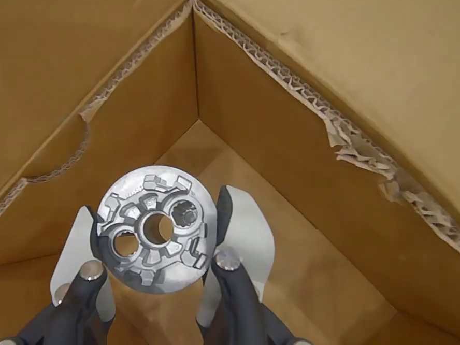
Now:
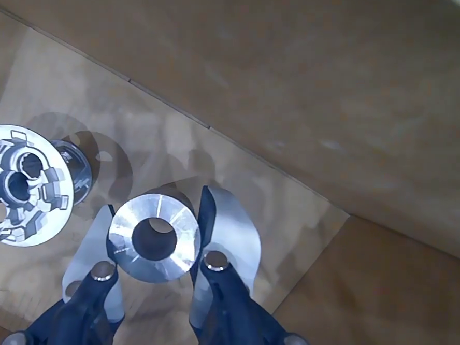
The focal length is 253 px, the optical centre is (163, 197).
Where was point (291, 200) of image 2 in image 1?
[360, 290]
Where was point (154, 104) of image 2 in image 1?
[286, 204]
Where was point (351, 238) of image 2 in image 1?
[399, 327]
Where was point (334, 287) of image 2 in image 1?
out of view
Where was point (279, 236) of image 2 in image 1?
[348, 313]
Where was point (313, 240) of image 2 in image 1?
[371, 323]
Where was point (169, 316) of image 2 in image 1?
out of view
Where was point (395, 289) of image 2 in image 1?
out of view
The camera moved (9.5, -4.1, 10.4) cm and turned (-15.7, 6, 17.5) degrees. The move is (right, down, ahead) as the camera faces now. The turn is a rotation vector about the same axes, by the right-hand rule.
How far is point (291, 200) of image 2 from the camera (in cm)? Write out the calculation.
Match in image 1: (360, 290)
Lens distortion: too large to triangulate
Depth ≈ 16.9 cm
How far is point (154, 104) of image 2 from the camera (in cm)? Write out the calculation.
Match in image 1: (286, 204)
Lens distortion: small
Without the rotation = (286, 204) rotated by (15.7, -6, -17.5) degrees = (246, 101)
Disparity in x = 246 - 154 = 92 px
Pixels from centre = 246 - 163 = 83 px
Depth = (focal length * move right - pixels from centre * move ahead) / disparity = (253 * 9.5 - 83 * 10.4) / 92 = (2403.5 - 863.2) / 92 = 1540.3 / 92 = 16.7 cm
